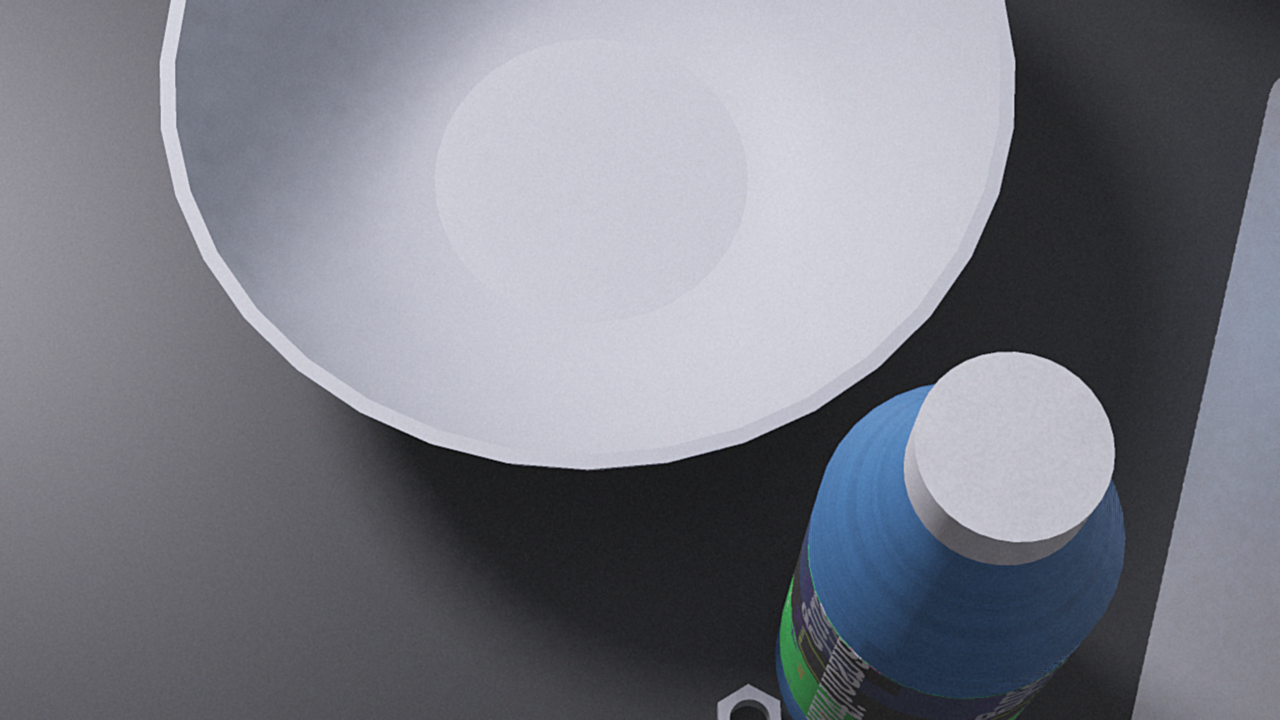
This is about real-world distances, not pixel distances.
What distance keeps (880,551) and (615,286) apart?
5.91 inches

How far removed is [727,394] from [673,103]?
8.1 centimetres

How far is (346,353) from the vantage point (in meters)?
0.445

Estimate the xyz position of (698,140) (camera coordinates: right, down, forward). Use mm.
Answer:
(13, -50, 496)

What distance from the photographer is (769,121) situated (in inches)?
19.53

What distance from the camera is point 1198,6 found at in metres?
0.514

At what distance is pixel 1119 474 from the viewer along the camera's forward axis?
472mm

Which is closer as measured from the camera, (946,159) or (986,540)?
(986,540)

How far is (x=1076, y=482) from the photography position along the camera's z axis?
0.322 metres

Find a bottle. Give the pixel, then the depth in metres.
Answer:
[955, 549], 0.330 metres

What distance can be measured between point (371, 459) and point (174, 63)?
95 mm

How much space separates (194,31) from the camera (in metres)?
0.449

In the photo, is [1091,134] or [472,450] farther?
[1091,134]

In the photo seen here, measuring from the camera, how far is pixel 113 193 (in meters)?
0.494

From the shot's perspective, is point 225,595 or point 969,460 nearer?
point 969,460

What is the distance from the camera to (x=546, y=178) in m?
0.492

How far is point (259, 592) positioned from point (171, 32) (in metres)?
0.119

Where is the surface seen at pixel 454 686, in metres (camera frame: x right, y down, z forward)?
(-0.039, 0.069, 0.455)
